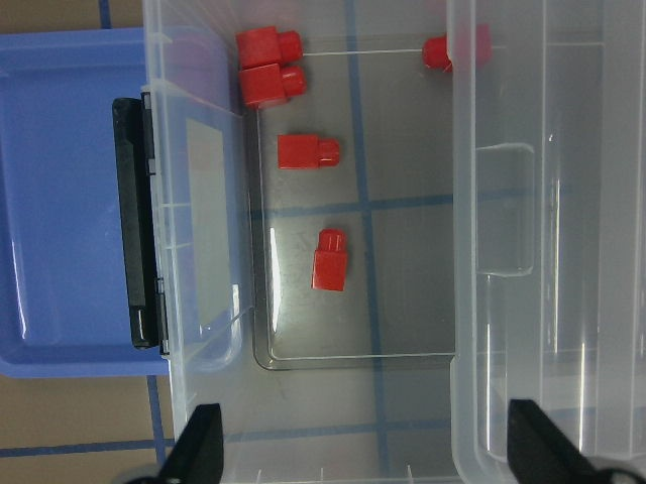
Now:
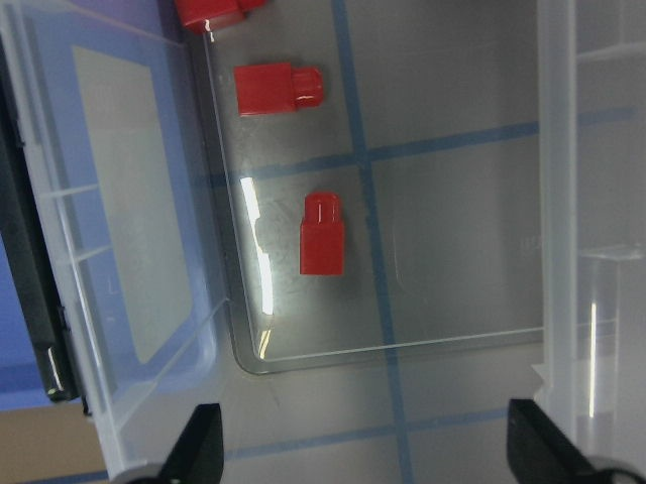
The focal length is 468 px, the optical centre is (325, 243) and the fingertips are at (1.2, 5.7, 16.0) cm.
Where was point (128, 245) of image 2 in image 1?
[201, 246]
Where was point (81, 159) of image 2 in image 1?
[182, 187]
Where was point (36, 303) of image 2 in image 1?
[136, 278]
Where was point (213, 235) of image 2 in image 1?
[248, 255]
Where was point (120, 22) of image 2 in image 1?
[211, 103]
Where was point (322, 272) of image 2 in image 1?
[328, 288]
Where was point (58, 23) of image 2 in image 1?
[181, 104]
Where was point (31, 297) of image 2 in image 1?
[133, 275]
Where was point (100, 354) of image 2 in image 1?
[180, 311]
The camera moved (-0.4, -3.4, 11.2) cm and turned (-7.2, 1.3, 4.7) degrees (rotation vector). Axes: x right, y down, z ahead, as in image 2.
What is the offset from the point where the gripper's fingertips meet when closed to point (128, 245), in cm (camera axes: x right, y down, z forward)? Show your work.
Match in image 1: (201, 246)
Lens distortion: small
Without the rotation = (201, 246) rotated by (7.2, -1.3, -4.7) degrees = (187, 198)
Disparity in x = 187 - 128 = 59 px
Pixels from centre = 187 - 325 = -138 px
Depth = (focal length · move right - pixels from centre · move ahead) / disparity = (468 · (-0.4) - (-138) · 11.2) / 59 = (-187.2 - (-1545.6)) / 59 = 1358.4 / 59 = 23.0 cm
Right of the camera = (x - centre x) · depth / focal length = (128 - 325) · 23.0 / 468 = -9.7 cm
Down from the camera = (y - centre y) · depth / focal length = (245 - 243) · 23.0 / 468 = 0.1 cm
Offset = (right, down, depth) - fingertips = (-9.7, 0.1, 23.0) - (1.2, 5.7, 16.0) = (-10.9, -5.6, 7.0) cm
Is that point where the fingertips would close? no
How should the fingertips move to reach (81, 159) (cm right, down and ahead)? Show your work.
Match in image 1: (182, 187)
Lens distortion: small
Without the rotation = (182, 187) rotated by (7.2, -1.3, -4.7) degrees = (160, 138)
Disparity in x = 160 - 81 = 79 px
Pixels from centre = 160 - 325 = -165 px
Depth = (focal length · move right - pixels from centre · move ahead) / disparity = (468 · (-0.4) - (-165) · 11.2) / 79 = (-187.2 - (-1848)) / 79 = 1660.8 / 79 = 21.0 cm
Right of the camera = (x - centre x) · depth / focal length = (81 - 325) · 21.0 / 468 = -10.9 cm
Down from the camera = (y - centre y) · depth / focal length = (159 - 243) · 21.0 / 468 = -3.8 cm
Offset = (right, down, depth) - fingertips = (-10.9, -3.8, 21.0) - (1.2, 5.7, 16.0) = (-12.1, -9.5, 5.0) cm
Is that point where the fingertips would close? no
